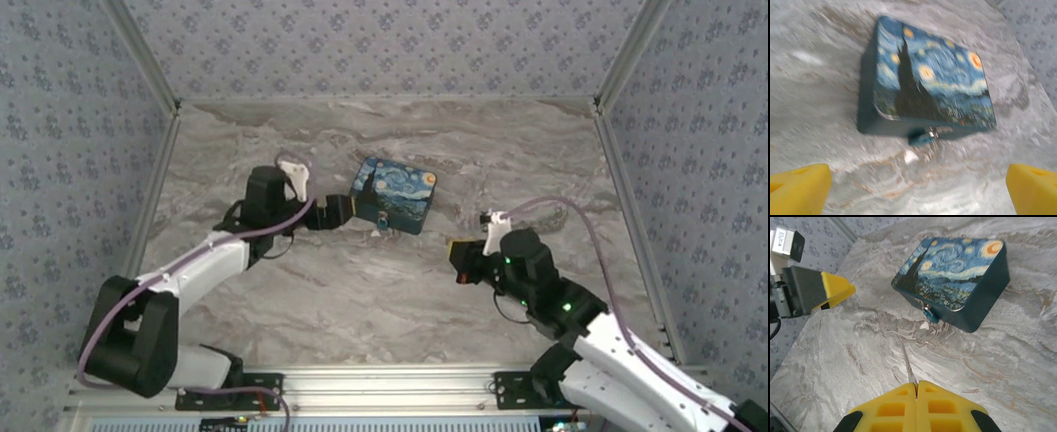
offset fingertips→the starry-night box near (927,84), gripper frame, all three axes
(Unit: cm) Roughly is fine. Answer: 1 cm right, 1 cm up and 12 cm forward
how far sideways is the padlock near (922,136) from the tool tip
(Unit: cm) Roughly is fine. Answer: 1 cm right
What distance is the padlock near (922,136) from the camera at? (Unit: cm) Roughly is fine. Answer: 22 cm
